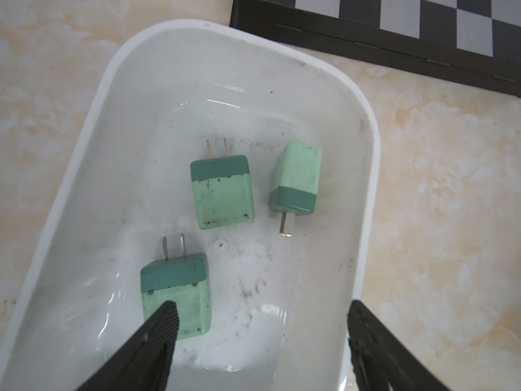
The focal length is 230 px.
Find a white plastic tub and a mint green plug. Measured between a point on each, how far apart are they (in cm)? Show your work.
White plastic tub: pixel (198, 81), depth ~ 17.4 cm
Mint green plug: pixel (173, 278), depth ~ 14.6 cm
Difference in the image plane ~ 13.1 cm
Depth difference = 17.4 - 14.6 = 2.8 cm
Straight-line distance = sqrt(difference in the image plane**2 + depth difference**2) = sqrt(13.1**2 + 2.8**2) = 13.4 cm
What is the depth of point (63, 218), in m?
0.110
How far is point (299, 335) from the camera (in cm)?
16.5
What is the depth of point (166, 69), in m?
0.153
